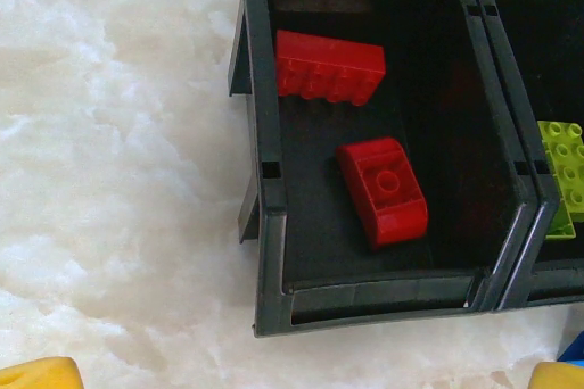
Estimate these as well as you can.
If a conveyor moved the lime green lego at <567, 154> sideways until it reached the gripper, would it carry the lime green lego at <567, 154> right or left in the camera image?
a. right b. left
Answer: b.
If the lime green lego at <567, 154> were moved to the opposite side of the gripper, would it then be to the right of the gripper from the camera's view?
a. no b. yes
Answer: a.
